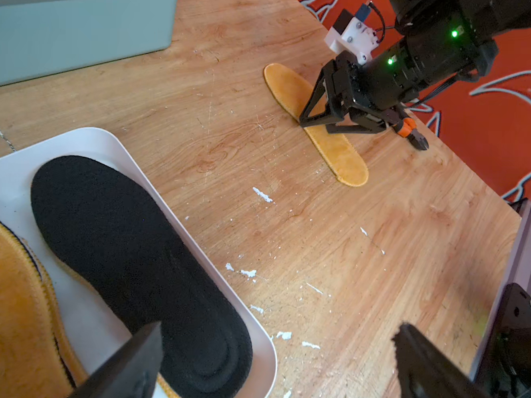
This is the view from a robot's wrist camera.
The black insole at (106, 229) would end up on which side, left or right, if the picture were turned through 360°?
left
Would 'it's to the left of the black insole at (106, 229)' be a correct hint for locating the amber-yellow insole at (290, 89) in this photo?
no
Assuming they are the same real size, which would fill less of this camera's frame, the amber-yellow insole at (290, 89) or the black insole at (106, 229)?
the amber-yellow insole
Would the amber-yellow insole at (290, 89) take up more of the picture if it were relocated to the black insole at (106, 229)'s position?
yes
